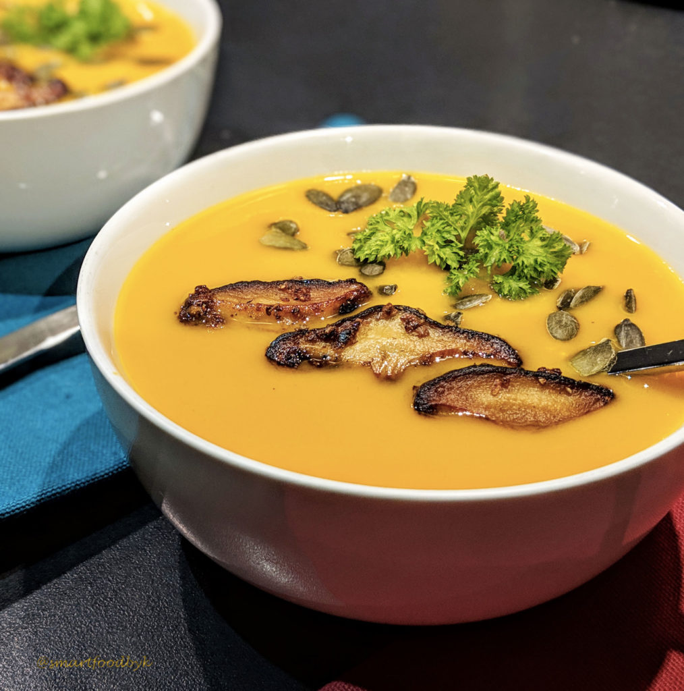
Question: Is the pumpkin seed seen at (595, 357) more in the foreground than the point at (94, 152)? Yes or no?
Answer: Yes

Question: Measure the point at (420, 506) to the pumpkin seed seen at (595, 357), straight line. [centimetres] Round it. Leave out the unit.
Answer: 8

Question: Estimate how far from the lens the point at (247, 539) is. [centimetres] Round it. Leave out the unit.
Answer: 26

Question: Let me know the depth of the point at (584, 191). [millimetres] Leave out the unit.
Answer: 361

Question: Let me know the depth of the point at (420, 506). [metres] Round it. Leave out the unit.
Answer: 0.24

